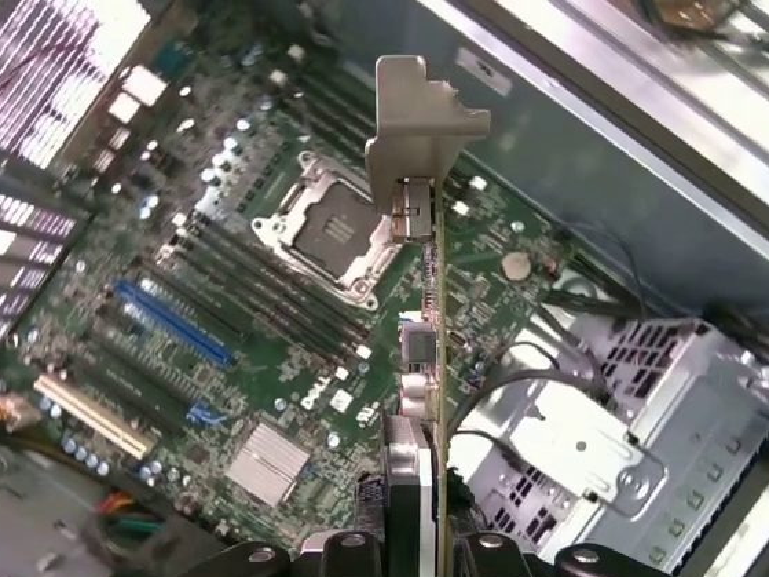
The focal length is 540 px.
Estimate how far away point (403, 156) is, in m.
0.132
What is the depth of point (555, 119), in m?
0.244
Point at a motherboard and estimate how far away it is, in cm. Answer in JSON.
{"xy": [208, 350], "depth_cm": 36.2}
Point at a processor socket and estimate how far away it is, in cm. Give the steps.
Position in the image: (326, 230)
Opposite edges: (286, 195), (386, 265)
Span in the image = √((386 − 286)² + (265 − 195)²) = 122 px
Actual span ≈ 8.3 cm
Depth = focal length × actual span / span in the image = 540 × 8.3 / 122 = 36.7 cm
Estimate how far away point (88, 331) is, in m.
0.369
